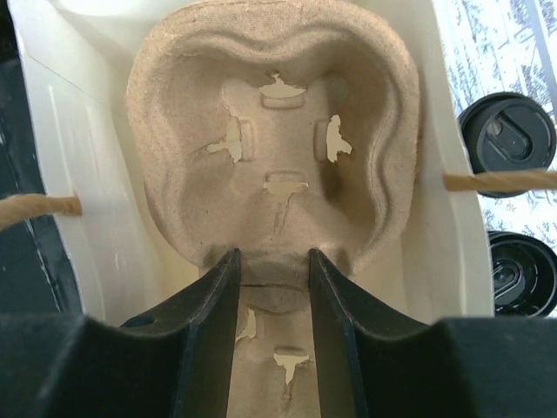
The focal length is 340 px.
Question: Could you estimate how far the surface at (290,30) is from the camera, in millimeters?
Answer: ~110mm

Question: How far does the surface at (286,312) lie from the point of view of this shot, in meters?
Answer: ~0.150m

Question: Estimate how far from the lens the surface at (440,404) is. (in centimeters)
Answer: ~3.6cm

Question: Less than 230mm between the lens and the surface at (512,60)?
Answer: nope

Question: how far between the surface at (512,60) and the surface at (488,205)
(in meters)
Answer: ~0.168m

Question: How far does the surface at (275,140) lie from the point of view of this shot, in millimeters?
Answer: ~163mm

